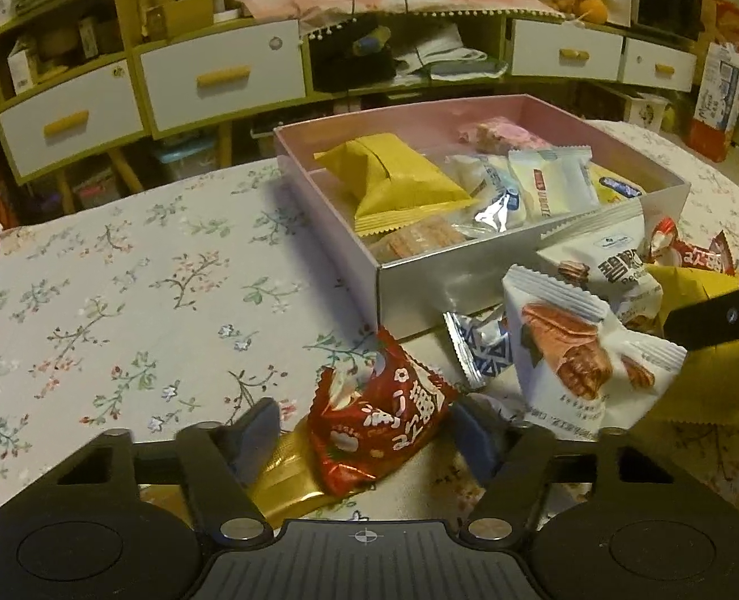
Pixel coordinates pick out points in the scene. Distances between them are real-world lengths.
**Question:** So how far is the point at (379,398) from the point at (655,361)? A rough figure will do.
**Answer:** Close to 10 centimeters.

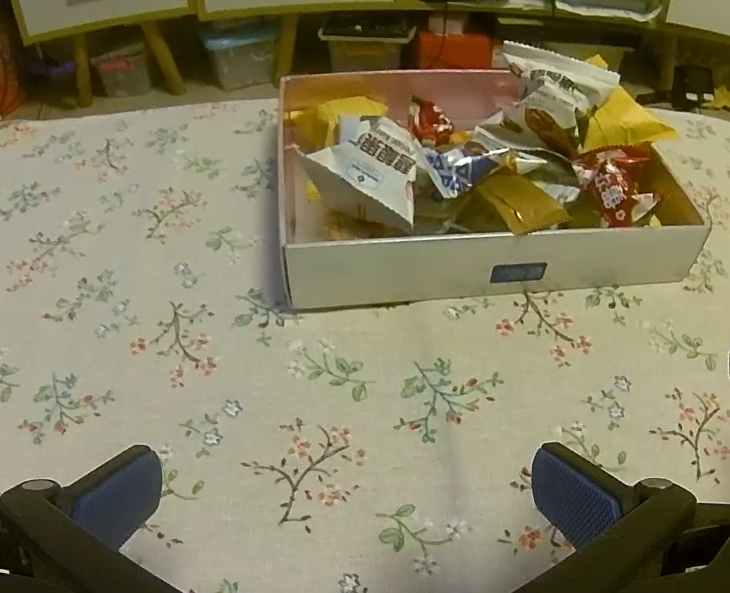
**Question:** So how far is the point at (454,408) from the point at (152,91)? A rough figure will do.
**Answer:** Close to 114 centimeters.

